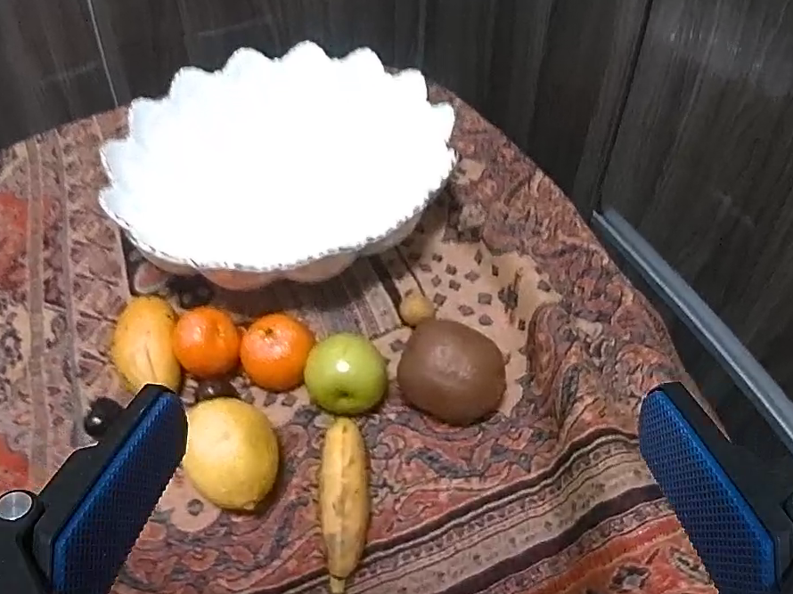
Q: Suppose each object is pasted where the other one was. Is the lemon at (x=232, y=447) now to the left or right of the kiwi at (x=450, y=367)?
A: right
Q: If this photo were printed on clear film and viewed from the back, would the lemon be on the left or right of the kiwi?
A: right
